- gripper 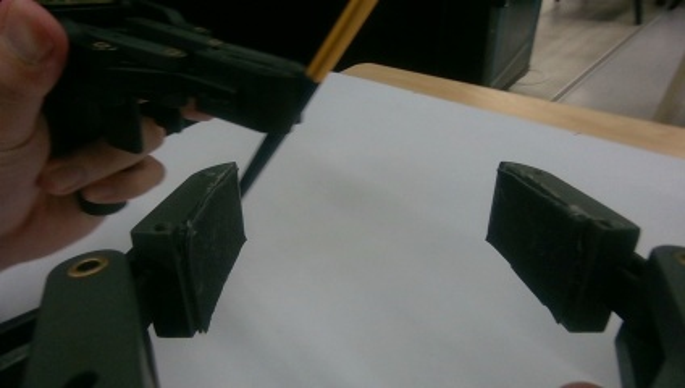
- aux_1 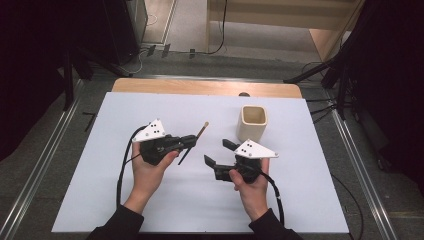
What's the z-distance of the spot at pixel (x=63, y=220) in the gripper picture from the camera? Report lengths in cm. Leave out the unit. 19.2
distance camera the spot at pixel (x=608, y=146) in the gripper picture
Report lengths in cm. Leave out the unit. 33.0
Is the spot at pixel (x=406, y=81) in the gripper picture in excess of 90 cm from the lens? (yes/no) no
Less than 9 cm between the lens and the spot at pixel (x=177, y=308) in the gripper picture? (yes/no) yes
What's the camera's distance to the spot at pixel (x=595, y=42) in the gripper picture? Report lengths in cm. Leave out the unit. 232.3
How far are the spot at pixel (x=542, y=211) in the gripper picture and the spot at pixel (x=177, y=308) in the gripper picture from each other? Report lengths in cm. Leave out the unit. 8.3
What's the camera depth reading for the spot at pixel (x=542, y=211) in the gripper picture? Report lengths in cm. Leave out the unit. 8.2
